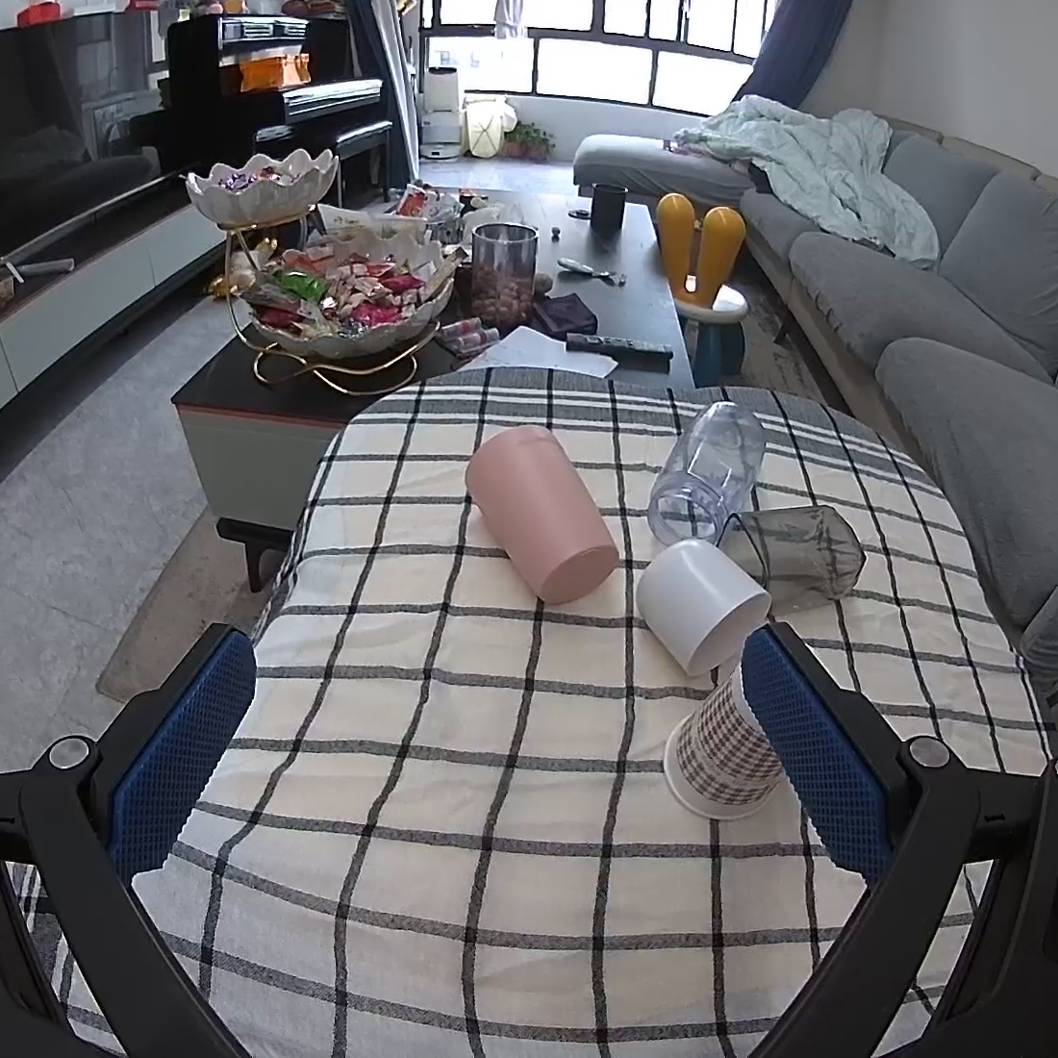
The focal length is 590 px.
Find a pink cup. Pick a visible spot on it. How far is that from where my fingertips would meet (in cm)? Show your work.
Where the fingertips would meet: at (497, 614), depth ≈ 13.1 cm
Pink cup: at (529, 491), depth ≈ 37.9 cm
Forward = object depth − fingertip depth = 37.9 − 13.1 = 24.8 cm
Right of the fingertips ≈ 2.0 cm
Down from the fingertips ≈ -1.5 cm
Total distance = √(forward² + right² + down²) = √(24.8² + 2.0² + (-1.5)²) = 24.9 cm
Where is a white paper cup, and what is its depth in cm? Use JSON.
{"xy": [699, 604], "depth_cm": 31.6}
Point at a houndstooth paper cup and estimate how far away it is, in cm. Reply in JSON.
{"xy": [721, 765], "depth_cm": 24.9}
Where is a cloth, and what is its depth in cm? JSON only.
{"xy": [822, 169], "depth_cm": 189.6}
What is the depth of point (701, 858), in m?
0.25
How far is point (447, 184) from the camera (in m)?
3.55
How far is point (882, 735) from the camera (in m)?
0.07
